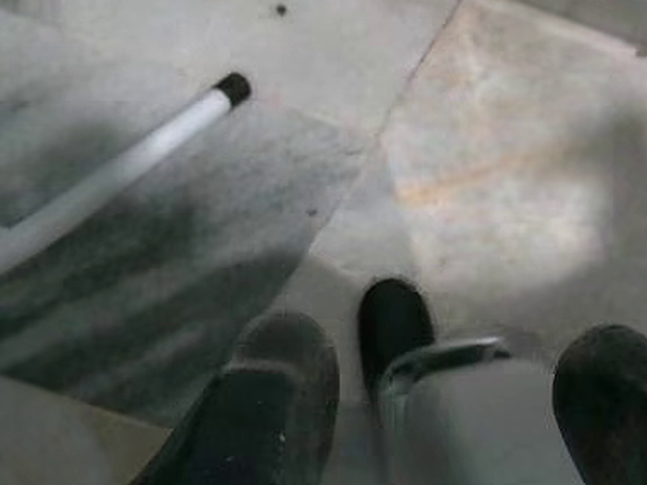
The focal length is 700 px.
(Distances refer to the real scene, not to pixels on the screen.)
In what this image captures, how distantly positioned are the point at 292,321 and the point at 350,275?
57.6 cm

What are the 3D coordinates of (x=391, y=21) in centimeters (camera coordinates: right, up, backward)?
(6.8, 21.1, -67.7)

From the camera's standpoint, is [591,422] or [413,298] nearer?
[591,422]

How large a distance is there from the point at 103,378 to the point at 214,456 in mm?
628

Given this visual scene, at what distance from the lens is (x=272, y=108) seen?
2.226 ft

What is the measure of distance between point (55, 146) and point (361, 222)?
0.285m

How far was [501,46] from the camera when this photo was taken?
0.668 m

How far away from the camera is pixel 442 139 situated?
66.5 cm

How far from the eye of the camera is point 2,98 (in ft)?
2.217

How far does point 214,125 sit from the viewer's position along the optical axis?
68.0 cm

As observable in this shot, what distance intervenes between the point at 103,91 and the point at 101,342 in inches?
8.95

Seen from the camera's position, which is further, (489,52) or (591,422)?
(489,52)

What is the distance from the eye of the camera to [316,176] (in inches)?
26.29

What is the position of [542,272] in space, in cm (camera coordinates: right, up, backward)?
(21.1, -2.8, -64.7)

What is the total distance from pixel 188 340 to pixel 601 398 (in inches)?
23.31

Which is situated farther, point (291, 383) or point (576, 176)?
point (576, 176)

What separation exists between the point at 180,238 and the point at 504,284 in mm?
306

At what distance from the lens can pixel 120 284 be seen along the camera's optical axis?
2.162ft

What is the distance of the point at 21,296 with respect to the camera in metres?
0.665

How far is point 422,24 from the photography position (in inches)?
26.56

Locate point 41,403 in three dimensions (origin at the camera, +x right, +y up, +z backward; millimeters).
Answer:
(-251, -146, -647)
